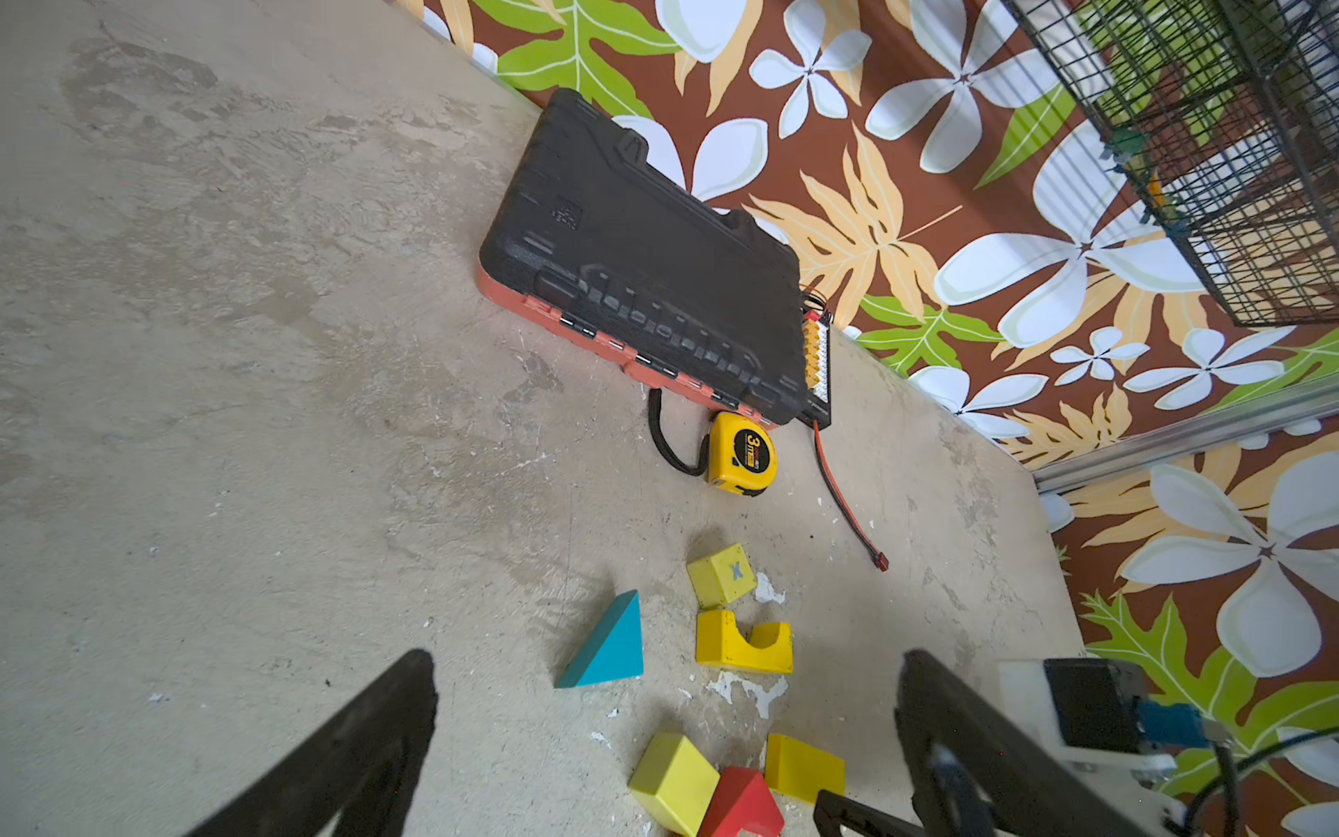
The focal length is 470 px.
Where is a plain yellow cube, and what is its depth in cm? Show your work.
Pixel: (671, 782)
Edge pixels: (639, 763), (710, 800)
Size in the image = √((710 − 639)² + (800 − 763)²) = 80 px
Physical size ≈ 4.0 cm
Depth = focal length × physical size ÷ size in the image = 470 × 4.0 ÷ 80 = 23.5 cm
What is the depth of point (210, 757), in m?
0.178
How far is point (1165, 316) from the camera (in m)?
0.535
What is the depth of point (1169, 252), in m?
0.481
